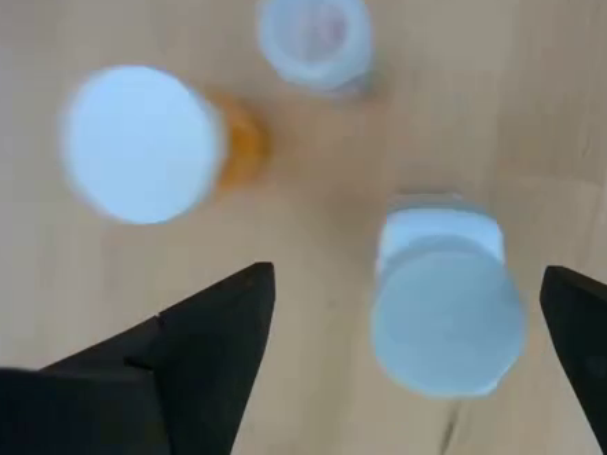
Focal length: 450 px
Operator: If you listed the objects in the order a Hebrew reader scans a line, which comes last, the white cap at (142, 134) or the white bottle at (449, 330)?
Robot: the white cap
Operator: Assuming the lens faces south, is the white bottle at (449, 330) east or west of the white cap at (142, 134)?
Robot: west
